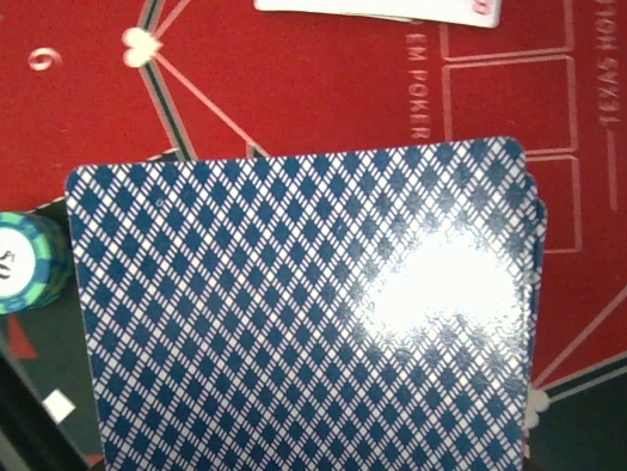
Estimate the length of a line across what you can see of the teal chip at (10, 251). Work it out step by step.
Actual size ≈ 3.9 cm
Opposite edges: (3, 213), (22, 310)
Size in pixels = √((22 − 3)² + (310 − 213)²) = 99 px
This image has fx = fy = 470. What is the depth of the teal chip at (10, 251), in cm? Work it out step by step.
Distance from the camera = focal length × actual size / size in pixels = 470 × 3.9 / 99 = 18.5 cm
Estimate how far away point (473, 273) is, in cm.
6.3
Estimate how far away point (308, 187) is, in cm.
6.4
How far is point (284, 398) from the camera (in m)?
0.067
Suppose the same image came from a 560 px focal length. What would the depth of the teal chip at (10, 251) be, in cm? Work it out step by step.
Distance from the camera = focal length × actual size / size in pixels = 560 × 3.9 / 99 = 22.1 cm
